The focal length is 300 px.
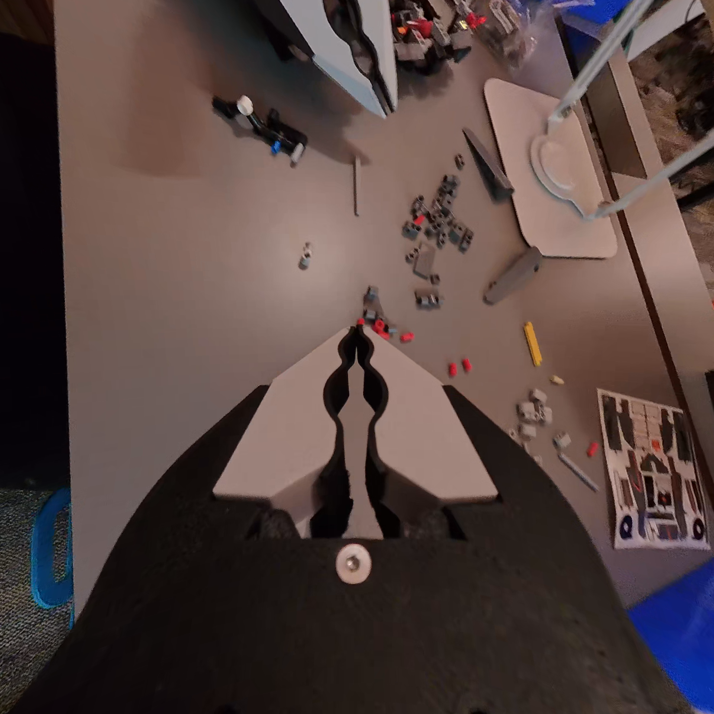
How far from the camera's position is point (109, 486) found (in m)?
0.161

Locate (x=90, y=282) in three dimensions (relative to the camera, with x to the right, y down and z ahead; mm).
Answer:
(-157, -44, 177)

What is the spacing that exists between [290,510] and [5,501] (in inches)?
41.00

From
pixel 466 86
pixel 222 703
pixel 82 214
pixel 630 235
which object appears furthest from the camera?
pixel 630 235

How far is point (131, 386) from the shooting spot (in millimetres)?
174

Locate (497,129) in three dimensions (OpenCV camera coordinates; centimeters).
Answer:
(16.1, -26.0, 34.3)

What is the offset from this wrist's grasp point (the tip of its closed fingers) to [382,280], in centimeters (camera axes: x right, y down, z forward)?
(2.1, -5.0, 9.9)

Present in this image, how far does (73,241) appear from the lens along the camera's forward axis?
0.178 metres

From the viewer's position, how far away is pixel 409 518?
0.236 ft

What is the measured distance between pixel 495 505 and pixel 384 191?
27.5cm

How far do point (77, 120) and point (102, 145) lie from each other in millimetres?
20

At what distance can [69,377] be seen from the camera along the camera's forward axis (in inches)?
6.47

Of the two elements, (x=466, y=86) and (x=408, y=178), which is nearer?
(x=408, y=178)

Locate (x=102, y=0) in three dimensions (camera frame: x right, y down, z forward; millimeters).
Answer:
(-180, -252, 212)

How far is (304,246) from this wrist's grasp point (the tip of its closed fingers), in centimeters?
11.4

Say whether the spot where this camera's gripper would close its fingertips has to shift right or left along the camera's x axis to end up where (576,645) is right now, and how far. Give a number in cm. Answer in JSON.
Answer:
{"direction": "right", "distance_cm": 3.0}

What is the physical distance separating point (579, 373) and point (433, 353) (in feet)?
0.596

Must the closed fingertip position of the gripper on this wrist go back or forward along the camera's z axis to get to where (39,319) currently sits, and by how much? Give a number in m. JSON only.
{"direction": "forward", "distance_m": 0.097}

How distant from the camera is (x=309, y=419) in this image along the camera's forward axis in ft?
0.268

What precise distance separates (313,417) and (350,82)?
26.3 centimetres

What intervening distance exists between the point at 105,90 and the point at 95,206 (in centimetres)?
8.7

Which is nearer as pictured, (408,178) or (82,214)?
(82,214)

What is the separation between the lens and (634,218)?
1.385ft

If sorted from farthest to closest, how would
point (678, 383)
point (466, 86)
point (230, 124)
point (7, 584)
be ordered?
point (7, 584) > point (678, 383) > point (466, 86) > point (230, 124)

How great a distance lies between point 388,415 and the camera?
0.084m

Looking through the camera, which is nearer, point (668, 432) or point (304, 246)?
point (304, 246)

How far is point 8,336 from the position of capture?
237mm
